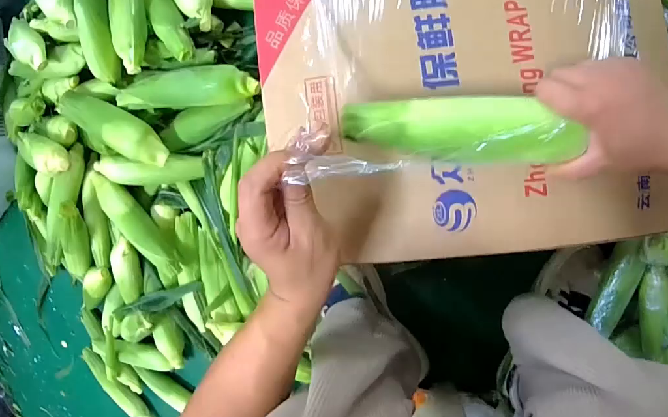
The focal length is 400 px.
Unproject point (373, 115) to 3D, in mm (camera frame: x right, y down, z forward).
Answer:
(31, -74, 313)

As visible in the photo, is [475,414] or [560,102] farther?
[475,414]

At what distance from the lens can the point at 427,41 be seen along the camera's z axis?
0.340 meters

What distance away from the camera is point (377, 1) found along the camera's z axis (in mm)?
341

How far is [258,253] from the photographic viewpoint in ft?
0.925

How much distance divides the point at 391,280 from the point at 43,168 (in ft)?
1.954

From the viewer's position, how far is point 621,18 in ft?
0.919

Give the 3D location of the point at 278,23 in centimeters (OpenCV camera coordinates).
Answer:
(-5.8, -18.4, 36.8)

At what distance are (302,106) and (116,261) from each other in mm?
473

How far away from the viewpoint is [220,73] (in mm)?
520

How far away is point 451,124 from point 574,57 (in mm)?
157

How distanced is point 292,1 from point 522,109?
0.800 feet

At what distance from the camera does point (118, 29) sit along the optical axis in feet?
1.585

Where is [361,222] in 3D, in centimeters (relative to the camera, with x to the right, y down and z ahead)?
(2.7, 1.4, 39.6)

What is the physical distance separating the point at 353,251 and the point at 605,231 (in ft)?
0.843

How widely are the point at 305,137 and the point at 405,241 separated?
15.7cm

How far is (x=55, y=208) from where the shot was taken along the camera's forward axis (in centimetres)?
59.3

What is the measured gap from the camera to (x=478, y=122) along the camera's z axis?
283mm

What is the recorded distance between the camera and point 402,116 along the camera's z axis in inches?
11.96
